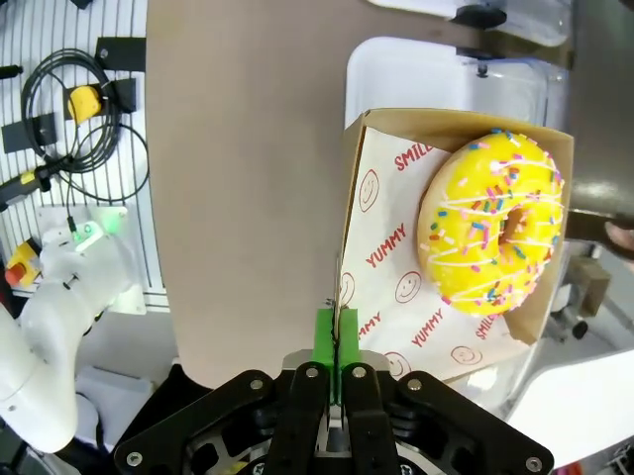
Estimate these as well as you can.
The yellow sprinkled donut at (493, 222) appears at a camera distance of 155 millimetres.
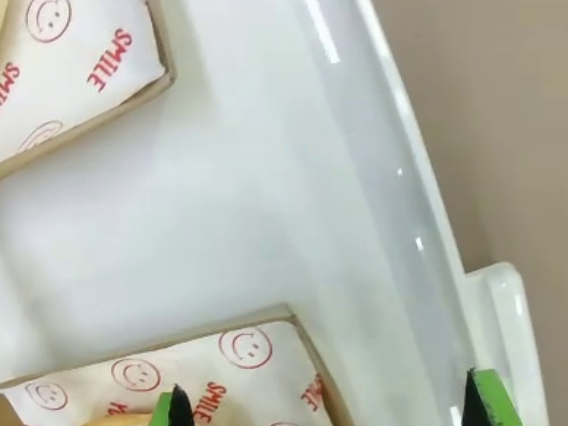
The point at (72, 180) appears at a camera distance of 167 millimetres.
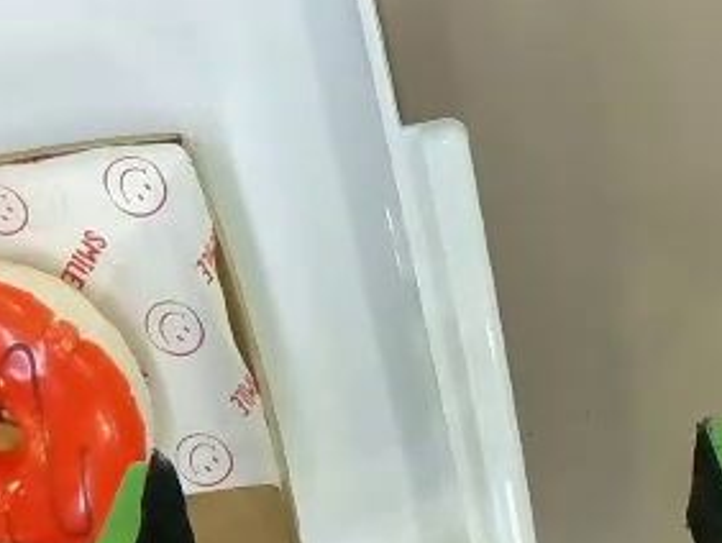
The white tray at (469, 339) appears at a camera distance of 234 millimetres.
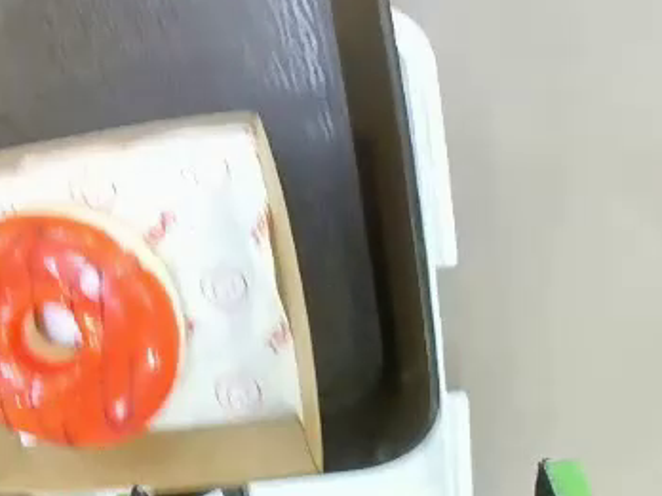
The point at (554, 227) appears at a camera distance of 484 millimetres.
